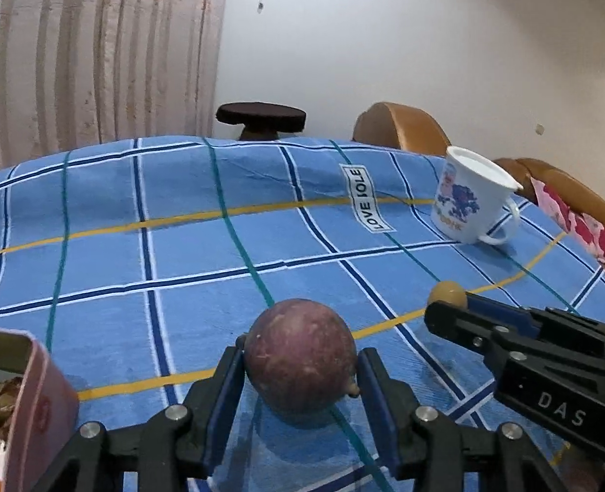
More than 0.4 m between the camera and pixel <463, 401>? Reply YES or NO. NO
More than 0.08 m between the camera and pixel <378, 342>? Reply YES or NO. YES
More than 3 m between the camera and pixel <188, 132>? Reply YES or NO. NO
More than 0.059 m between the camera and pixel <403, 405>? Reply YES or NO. YES
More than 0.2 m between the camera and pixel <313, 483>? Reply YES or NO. NO
